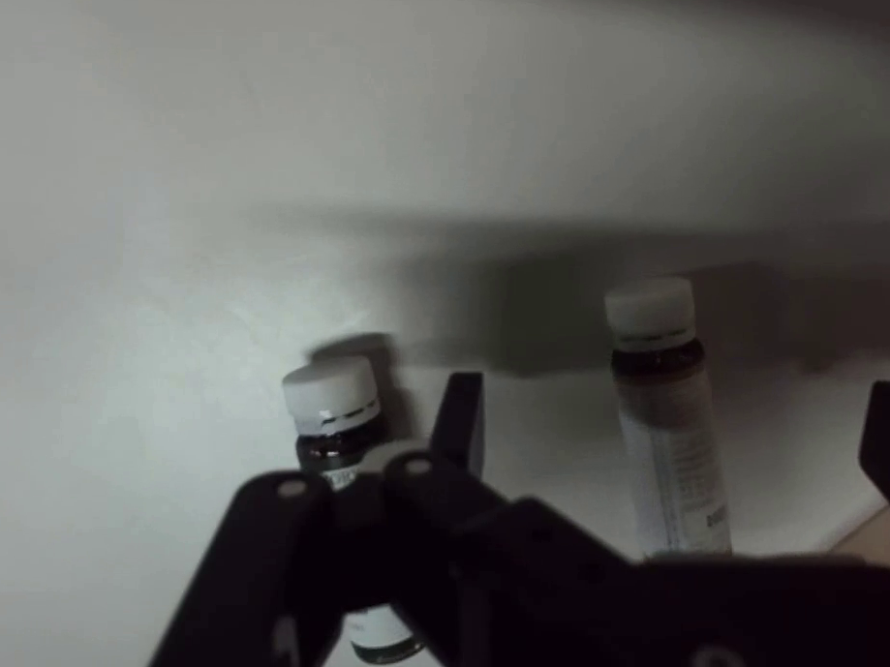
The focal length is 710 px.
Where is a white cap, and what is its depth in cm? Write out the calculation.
Location: (651, 307)
Endpoints: (608, 322), (693, 308)
Span in the image = √((693 - 608)² + (322 - 308)²) = 86 px
Actual span ≈ 2.1 cm
Distance from the camera = focal length × actual span / span in the image = 710 × 2.1 / 86 = 17.3 cm
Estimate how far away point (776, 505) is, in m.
0.205
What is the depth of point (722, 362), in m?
0.195
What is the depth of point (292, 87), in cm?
17.2
